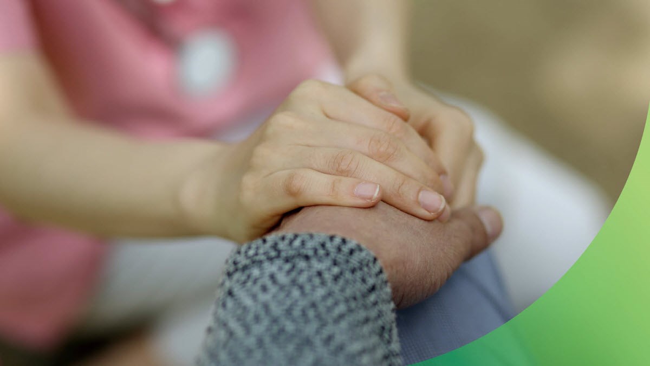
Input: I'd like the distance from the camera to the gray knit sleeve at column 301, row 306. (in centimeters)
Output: about 51.8 cm
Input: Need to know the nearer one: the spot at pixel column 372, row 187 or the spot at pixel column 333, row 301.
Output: the spot at pixel column 333, row 301
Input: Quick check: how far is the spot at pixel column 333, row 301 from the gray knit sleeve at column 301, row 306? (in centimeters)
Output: about 2.1 cm
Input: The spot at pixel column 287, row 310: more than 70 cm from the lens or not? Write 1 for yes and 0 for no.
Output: 0
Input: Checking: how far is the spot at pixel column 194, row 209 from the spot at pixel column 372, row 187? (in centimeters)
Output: about 17.8 cm
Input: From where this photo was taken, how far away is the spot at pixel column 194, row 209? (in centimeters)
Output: about 73.7 cm
